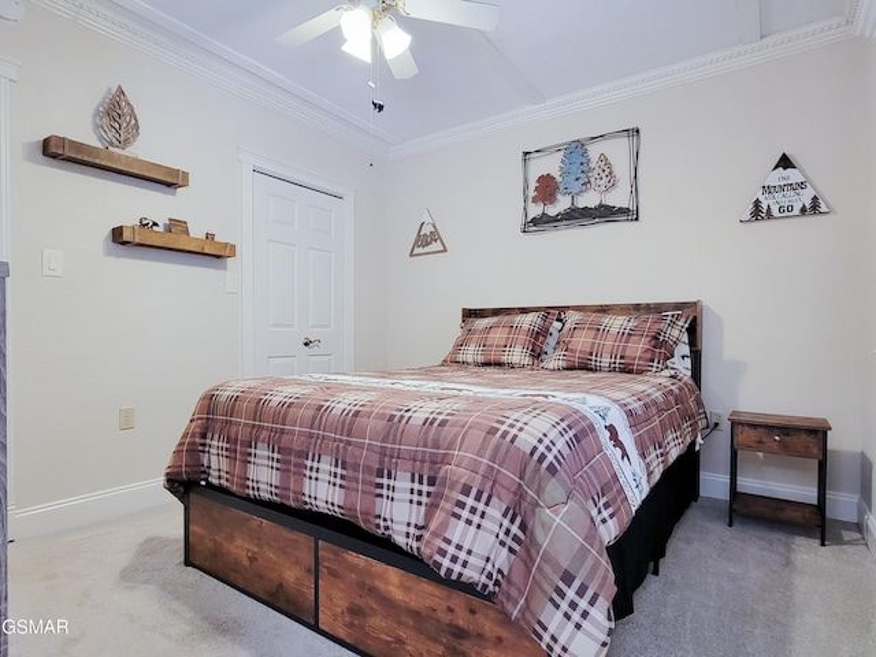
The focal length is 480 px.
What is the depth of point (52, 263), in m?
2.241
